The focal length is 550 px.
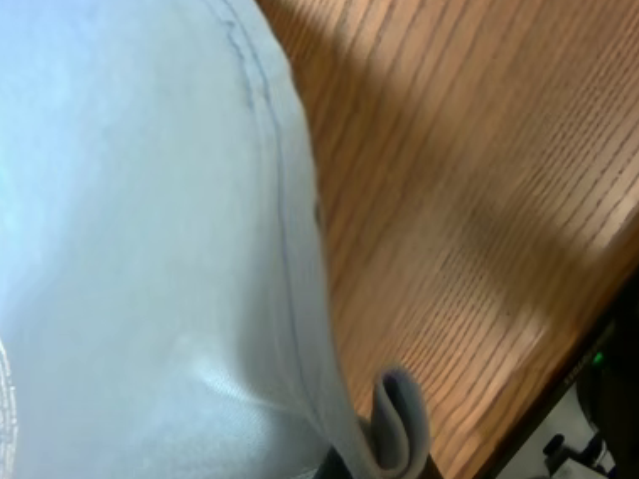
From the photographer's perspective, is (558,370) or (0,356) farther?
(0,356)

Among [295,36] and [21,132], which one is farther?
[21,132]

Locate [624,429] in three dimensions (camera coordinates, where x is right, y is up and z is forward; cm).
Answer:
(10.9, -6.8, 18.2)

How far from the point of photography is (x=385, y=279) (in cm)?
30.7

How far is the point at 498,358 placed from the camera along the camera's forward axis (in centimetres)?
31.0

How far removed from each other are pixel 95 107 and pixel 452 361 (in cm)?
23.9

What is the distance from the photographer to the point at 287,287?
0.297 m

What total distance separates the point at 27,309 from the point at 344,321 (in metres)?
0.184

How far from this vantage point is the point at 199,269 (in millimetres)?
308

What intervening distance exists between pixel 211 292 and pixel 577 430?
0.199 metres

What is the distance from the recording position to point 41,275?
32.6cm

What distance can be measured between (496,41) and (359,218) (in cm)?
11.2

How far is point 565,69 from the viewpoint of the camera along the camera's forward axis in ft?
0.838

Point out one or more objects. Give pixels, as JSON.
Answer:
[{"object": "curled hem", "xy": [395, 432]}]

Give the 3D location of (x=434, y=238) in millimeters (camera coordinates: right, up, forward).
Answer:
(63, 0, 294)

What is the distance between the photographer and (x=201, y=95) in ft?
0.932

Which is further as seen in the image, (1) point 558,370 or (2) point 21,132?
(2) point 21,132

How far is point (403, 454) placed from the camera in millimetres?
77
